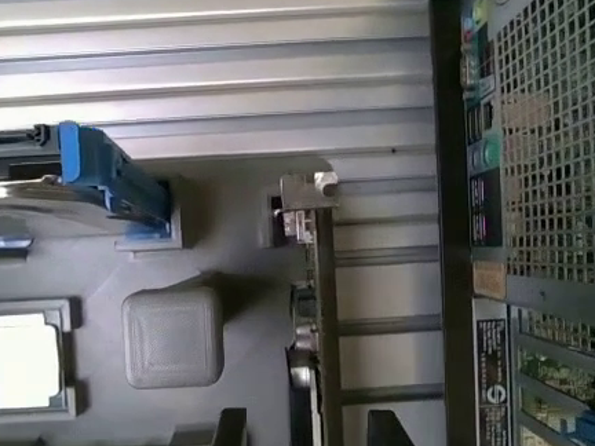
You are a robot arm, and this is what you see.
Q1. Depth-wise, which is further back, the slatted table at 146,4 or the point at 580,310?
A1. slatted table at 146,4

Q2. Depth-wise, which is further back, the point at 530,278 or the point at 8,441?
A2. point at 8,441

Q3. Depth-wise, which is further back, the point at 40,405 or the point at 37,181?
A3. point at 40,405

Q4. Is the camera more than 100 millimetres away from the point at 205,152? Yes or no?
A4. yes

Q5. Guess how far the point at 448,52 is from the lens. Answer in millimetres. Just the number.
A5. 298

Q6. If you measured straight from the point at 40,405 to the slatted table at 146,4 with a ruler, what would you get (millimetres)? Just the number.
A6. 229

